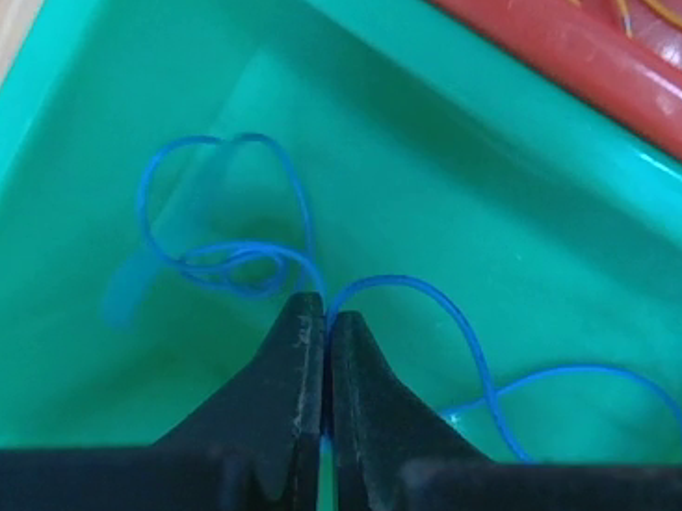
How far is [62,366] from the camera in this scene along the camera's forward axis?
182 mm

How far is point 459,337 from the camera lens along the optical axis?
0.206 meters

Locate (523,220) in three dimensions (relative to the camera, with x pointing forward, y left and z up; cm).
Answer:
(19.8, -4.5, 0.9)

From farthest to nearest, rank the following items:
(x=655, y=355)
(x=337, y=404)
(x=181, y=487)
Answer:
(x=655, y=355) > (x=337, y=404) > (x=181, y=487)

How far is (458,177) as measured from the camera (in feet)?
0.657

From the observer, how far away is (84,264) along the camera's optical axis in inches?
7.52

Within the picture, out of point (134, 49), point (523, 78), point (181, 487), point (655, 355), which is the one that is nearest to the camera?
point (181, 487)

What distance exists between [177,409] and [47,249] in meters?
0.053

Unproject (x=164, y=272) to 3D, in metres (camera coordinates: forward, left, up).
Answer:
(0.222, 0.049, -0.005)

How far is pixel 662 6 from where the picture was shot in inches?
7.14

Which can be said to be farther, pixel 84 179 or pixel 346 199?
pixel 346 199

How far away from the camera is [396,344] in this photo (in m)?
0.211

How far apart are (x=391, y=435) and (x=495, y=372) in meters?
0.124

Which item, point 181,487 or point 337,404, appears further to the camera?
point 337,404

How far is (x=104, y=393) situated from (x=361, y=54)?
10.3 centimetres

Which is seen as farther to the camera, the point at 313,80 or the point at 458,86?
the point at 313,80

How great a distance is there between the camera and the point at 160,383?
20.5cm

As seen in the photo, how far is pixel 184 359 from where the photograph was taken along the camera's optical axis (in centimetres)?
22.1

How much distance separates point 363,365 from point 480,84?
46 millimetres

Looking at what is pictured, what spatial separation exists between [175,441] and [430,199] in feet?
0.430

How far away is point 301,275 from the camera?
21.4 centimetres

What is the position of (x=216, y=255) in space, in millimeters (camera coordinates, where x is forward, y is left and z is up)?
(219, 34, 0)
